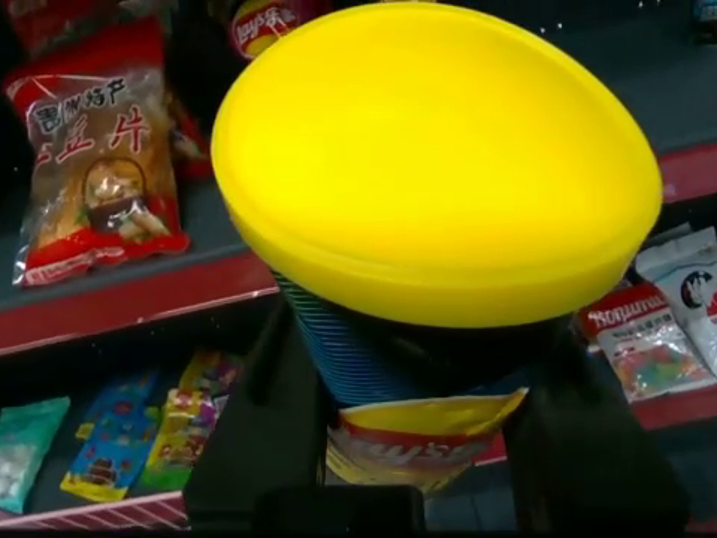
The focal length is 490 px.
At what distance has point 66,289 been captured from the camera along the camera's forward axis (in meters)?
0.46

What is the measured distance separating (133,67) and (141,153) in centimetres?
11.0

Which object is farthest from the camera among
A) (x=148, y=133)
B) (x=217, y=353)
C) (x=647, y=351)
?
(x=217, y=353)

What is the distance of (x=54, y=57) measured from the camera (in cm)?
52.7

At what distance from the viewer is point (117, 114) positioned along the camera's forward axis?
493 millimetres

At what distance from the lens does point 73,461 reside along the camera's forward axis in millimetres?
854

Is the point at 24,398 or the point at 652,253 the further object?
the point at 24,398

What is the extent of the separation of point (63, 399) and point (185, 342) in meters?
0.27

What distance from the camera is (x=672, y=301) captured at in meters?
0.70

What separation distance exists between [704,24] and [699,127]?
0.18m

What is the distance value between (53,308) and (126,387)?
49.8 cm

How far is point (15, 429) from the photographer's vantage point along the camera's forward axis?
35.94 inches

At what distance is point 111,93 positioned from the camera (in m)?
0.51

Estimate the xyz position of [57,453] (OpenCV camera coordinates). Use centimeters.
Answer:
(-53.7, 33.1, 87.5)

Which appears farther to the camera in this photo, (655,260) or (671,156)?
(655,260)

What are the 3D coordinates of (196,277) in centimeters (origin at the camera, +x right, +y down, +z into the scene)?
(-14.2, 0.8, 43.4)

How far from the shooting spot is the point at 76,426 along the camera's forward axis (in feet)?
2.98

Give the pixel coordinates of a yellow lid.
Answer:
[436,165]
